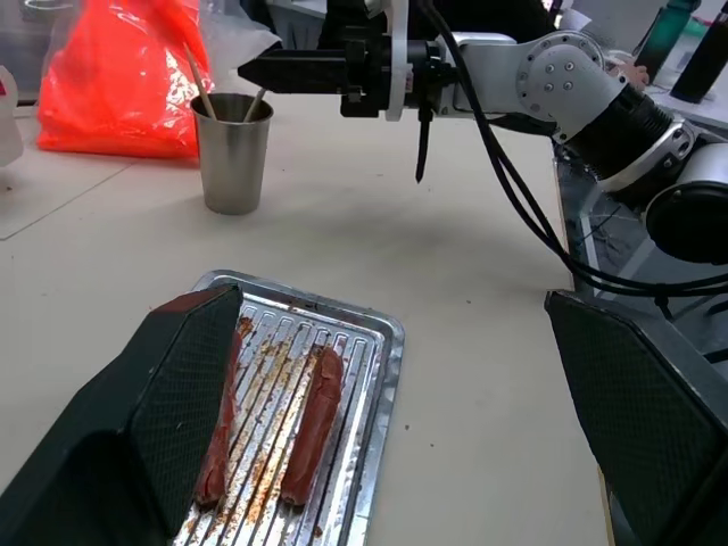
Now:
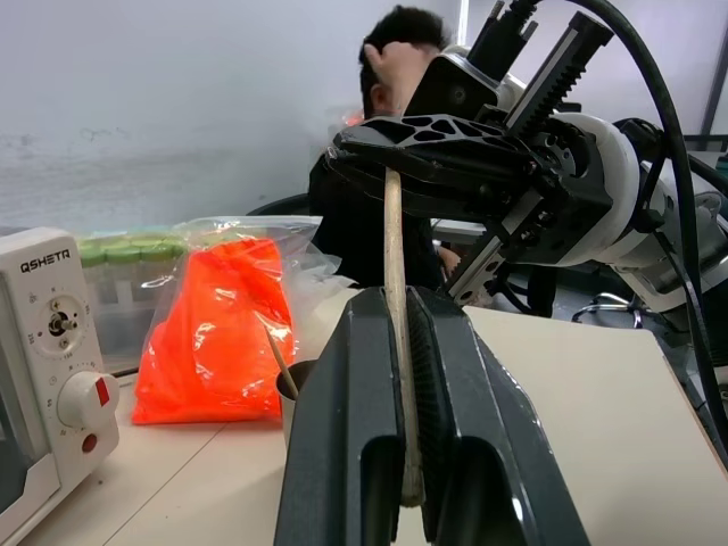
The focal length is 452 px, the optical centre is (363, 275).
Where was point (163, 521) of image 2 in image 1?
[77, 222]
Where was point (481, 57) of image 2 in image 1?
out of view
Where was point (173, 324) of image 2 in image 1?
[75, 48]
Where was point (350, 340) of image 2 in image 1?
on the gripper
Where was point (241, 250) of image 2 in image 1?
out of view
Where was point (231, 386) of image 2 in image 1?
[142, 119]
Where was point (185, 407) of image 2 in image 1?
[94, 136]
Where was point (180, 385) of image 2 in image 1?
[87, 113]
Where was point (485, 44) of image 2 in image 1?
out of view
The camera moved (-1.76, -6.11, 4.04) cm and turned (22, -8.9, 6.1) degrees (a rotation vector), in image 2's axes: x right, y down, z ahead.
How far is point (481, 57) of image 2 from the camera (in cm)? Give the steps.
Same point in image 1: out of view, so can't triangulate
Depth ≈ 19.2 cm
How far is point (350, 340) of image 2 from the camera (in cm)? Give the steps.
Same point in image 1: it moves with the camera, so can't triangulate
Depth ≈ 7.1 cm
